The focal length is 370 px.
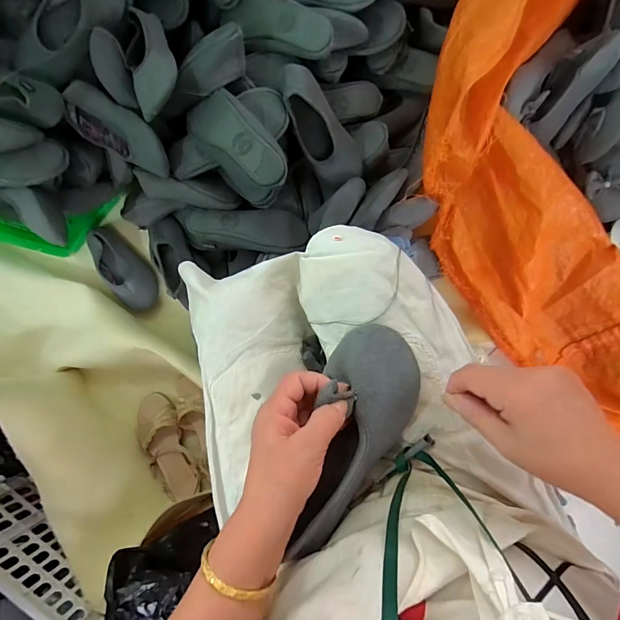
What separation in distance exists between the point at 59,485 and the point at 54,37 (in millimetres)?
808

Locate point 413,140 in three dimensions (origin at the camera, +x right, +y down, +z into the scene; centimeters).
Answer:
(22.0, -36.1, 79.7)

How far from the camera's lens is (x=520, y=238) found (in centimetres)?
71.0

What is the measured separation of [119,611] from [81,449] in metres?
0.349

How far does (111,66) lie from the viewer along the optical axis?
25.11 inches

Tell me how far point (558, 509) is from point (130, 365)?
0.865 meters

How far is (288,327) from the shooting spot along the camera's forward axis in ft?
1.445

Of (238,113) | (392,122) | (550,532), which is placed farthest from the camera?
(392,122)

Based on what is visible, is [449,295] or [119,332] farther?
[119,332]

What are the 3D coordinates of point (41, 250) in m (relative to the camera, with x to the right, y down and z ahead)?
(-0.608, -0.134, 0.849)

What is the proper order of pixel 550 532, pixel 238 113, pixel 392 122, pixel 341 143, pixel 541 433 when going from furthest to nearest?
pixel 392 122, pixel 341 143, pixel 238 113, pixel 550 532, pixel 541 433

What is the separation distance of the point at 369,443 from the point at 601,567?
21.0 cm

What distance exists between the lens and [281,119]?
65.9 cm

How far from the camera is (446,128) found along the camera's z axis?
61.5 cm

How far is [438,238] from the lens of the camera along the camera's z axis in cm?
76.2

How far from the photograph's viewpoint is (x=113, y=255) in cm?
86.3

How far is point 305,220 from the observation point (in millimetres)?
792

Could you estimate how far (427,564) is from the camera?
25.4 centimetres

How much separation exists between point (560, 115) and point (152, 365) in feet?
3.340

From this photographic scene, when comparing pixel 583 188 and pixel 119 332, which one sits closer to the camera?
pixel 583 188

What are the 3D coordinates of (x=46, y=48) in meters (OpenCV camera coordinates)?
(-0.454, -0.451, 0.646)

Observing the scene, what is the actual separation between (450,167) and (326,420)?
0.636 meters

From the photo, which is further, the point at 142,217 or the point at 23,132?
the point at 142,217
